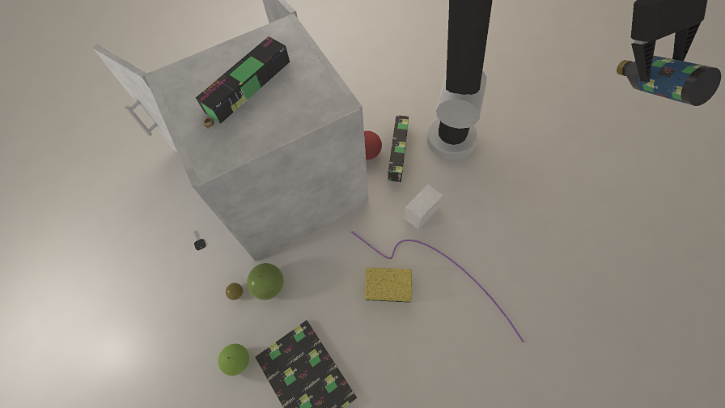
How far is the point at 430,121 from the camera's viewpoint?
1172mm

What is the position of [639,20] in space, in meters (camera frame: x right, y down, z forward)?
(0.480, -0.318, 0.711)

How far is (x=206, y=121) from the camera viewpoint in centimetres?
72.9

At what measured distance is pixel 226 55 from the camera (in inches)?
31.69

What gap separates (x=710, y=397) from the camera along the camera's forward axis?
831mm

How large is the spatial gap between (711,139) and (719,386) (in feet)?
2.11

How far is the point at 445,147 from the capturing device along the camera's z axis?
1.09 metres

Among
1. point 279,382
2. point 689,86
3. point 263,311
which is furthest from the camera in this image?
point 263,311

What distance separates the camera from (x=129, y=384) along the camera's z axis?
89.0cm

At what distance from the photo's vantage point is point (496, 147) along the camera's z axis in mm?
1122

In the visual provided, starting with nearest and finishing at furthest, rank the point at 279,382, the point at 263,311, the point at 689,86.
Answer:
the point at 689,86
the point at 279,382
the point at 263,311

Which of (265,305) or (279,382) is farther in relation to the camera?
(265,305)

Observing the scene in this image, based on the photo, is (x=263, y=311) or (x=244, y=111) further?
(x=263, y=311)

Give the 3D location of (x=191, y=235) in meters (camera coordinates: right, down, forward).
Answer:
(-0.436, 0.079, 1.045)

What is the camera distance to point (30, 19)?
4.764ft

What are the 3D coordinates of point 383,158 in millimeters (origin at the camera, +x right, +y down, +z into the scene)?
(56, -125, 1123)

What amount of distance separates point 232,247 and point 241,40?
0.49 metres

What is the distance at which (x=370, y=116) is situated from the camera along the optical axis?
119.1cm

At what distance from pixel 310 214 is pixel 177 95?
0.37 meters

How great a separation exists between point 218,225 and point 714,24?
5.320 ft

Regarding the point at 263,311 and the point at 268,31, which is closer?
the point at 268,31

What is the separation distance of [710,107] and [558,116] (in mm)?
423

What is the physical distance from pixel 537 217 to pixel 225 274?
782mm
